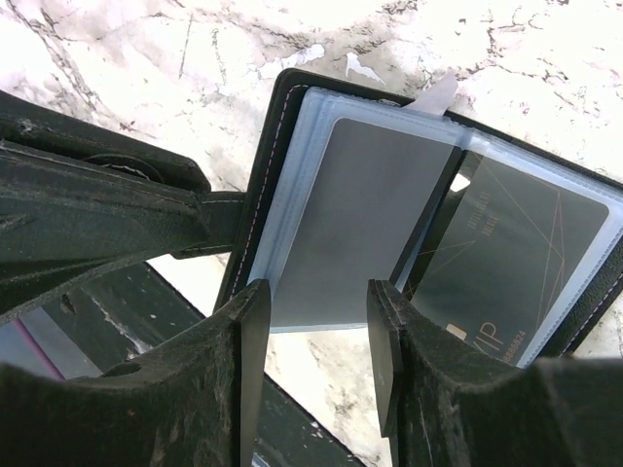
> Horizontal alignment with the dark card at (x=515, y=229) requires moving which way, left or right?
Relative to the gripper, the dark card at (x=515, y=229) is on the right.
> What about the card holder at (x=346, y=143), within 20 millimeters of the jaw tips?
Nope.
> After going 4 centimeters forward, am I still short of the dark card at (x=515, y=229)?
Nope.
